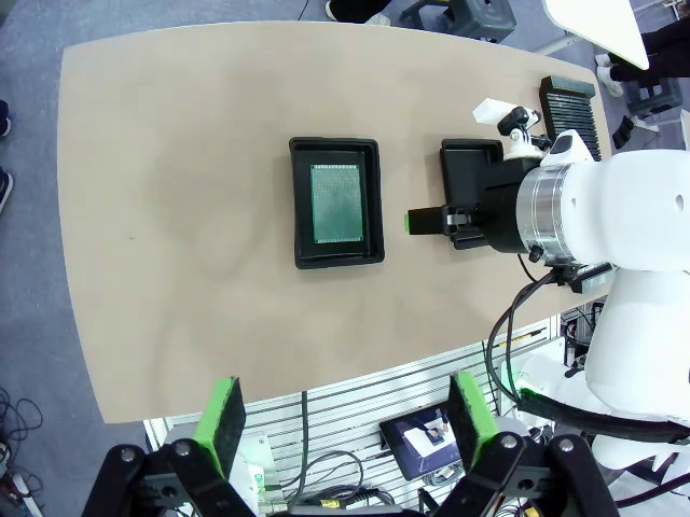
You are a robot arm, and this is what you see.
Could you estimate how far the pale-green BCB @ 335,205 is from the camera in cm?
58.9 cm
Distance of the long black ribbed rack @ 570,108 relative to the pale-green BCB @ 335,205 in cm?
61.2 cm
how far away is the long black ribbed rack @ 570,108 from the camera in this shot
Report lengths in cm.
73.0 cm
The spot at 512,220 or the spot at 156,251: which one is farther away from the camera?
the spot at 156,251
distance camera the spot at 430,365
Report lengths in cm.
82.8 cm
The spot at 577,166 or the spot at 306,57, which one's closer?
the spot at 577,166
